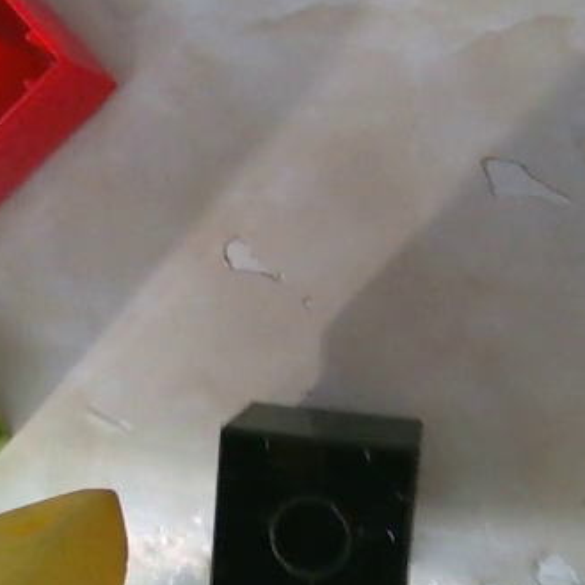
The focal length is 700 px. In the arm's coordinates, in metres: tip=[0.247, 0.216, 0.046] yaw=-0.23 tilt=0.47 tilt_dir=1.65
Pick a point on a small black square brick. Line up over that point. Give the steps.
Small black square brick: pixel (317, 520)
Spot straight below the gripper: (376, 487)
Offset right in the image ≈ -0.010 m
Offset up in the image ≈ -0.006 m
Image right, in the arm's axes = (cos(yaw), sin(yaw)) = (cos(-0.23), sin(-0.23)) = (0.974, -0.228)
Image up, in the arm's axes = (-sin(yaw), cos(yaw)) = (0.228, 0.974)
Move = offset right · image right + offset up · image up = -0.010 · (0.974, -0.228) + (-0.006) · (0.228, 0.974) = (-0.011, -0.004) m
Target = tip + move = (0.247, 0.216) + (-0.011, -0.004) = (0.236, 0.212) m
Distance to move = √((-0.011)² + (-0.004)²) = 0.012 m
Lined up before the move (within 0.02 m)? 0.012 < 0.02, so yes
